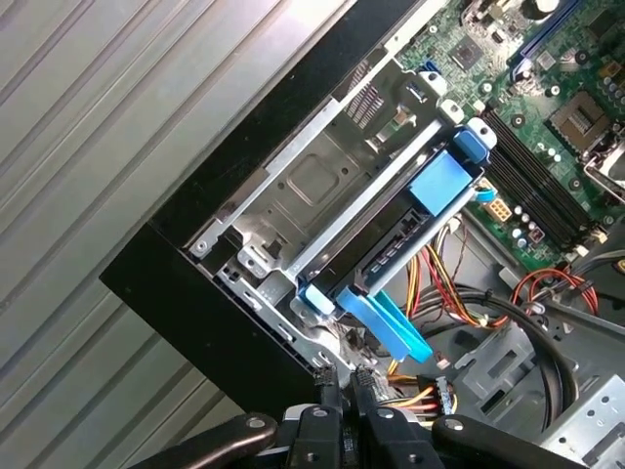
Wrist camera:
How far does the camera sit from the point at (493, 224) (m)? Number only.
0.333

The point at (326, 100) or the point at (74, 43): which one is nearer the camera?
point at (326, 100)

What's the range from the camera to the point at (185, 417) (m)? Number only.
0.357

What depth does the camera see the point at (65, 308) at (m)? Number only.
0.343

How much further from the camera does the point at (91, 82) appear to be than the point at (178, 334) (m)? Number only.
0.152

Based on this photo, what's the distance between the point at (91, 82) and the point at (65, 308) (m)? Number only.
0.199

